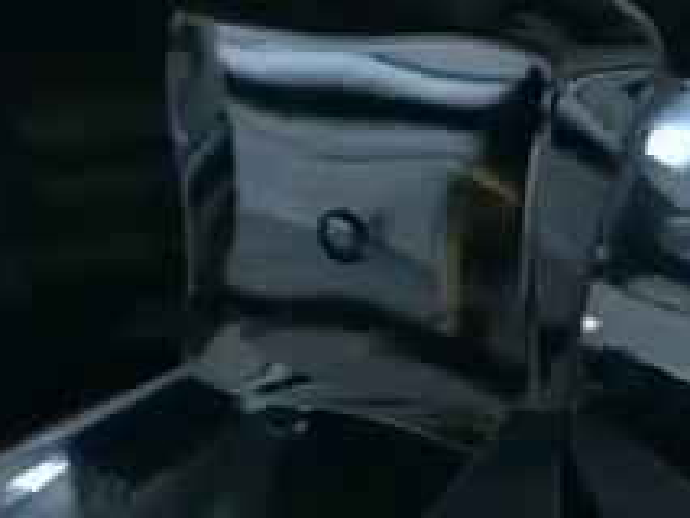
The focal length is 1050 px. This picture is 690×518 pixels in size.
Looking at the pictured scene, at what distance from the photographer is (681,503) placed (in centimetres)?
7.8

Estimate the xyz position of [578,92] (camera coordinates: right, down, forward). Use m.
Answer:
(0.027, -0.019, 0.117)

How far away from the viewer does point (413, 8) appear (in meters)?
0.118

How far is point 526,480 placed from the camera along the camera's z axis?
0.280ft

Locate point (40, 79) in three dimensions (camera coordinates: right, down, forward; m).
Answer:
(-0.038, -0.023, 0.137)

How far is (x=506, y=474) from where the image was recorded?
0.086m

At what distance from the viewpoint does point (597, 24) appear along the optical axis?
11.4cm

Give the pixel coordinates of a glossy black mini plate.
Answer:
(225, 341)

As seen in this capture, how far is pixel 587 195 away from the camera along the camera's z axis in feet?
0.389

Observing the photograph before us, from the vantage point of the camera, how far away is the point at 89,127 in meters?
0.140

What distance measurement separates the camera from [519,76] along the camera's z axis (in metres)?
0.119
